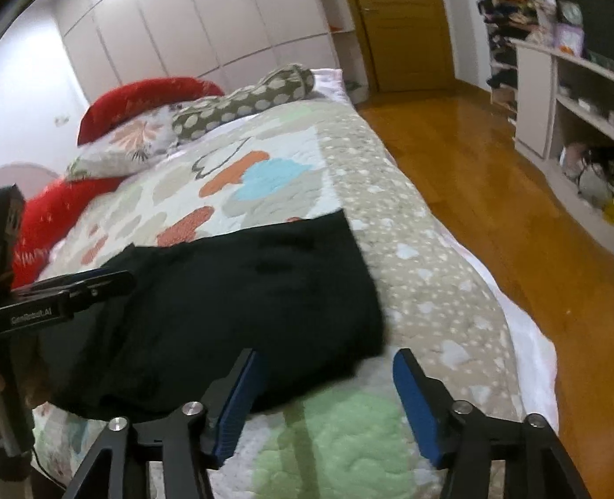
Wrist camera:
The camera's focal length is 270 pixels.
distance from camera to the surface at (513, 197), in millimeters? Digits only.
946
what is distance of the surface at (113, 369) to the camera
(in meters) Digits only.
0.175
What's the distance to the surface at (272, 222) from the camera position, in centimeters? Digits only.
26.8
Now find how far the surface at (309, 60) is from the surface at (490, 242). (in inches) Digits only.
71.4
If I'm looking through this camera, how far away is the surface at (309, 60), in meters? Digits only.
1.726
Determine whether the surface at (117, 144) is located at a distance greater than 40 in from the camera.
No.
